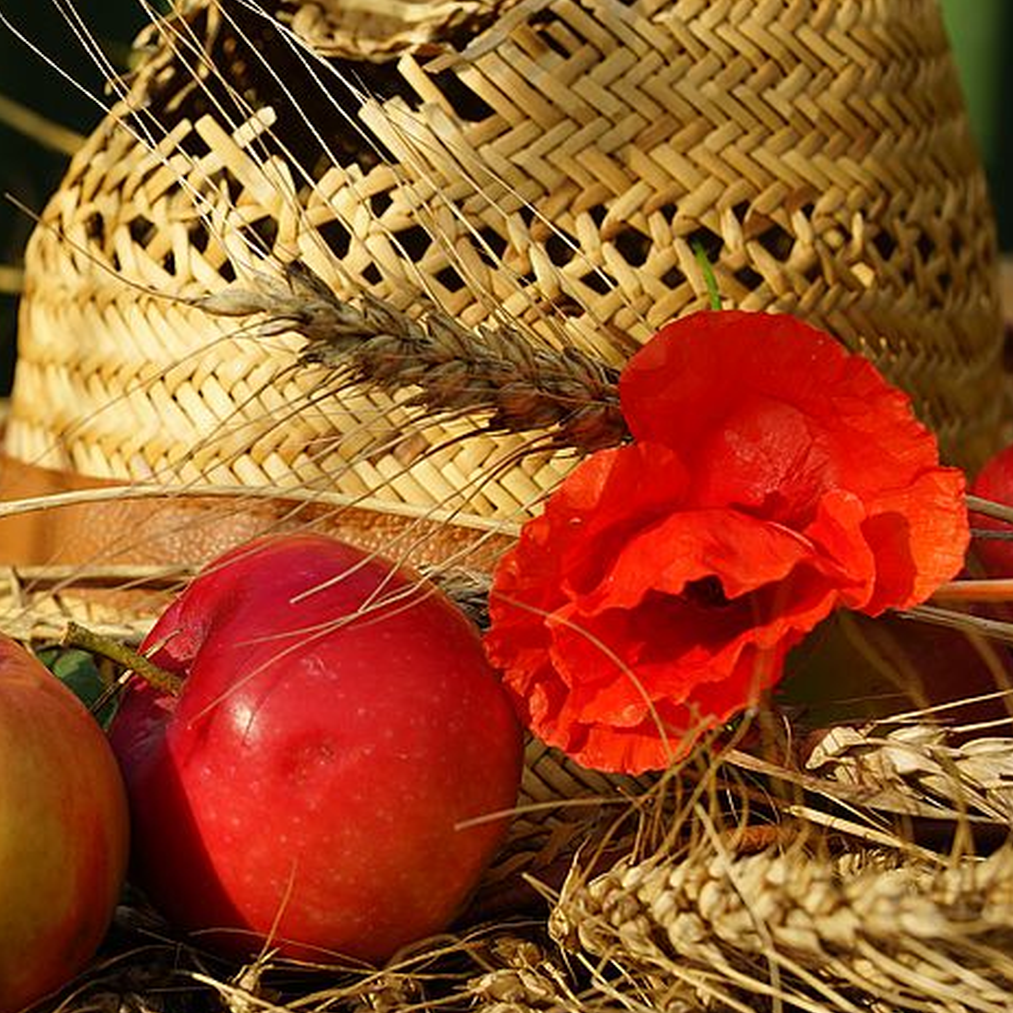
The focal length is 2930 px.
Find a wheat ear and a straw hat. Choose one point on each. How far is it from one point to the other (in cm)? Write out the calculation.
Wheat ear: at (437, 359), depth ≈ 43.4 cm
Straw hat: at (485, 217), depth ≈ 49.7 cm
Gap in the image plane ≈ 3.2 cm
Depth gap = 49.7 − 43.4 = 6.3 cm
Total distance = √(gap in the image plane² + depth gap²) = √(3.2² + 6.3²) = 7.1 cm
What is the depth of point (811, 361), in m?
0.422
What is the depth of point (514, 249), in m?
0.496
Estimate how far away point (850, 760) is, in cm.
43.1
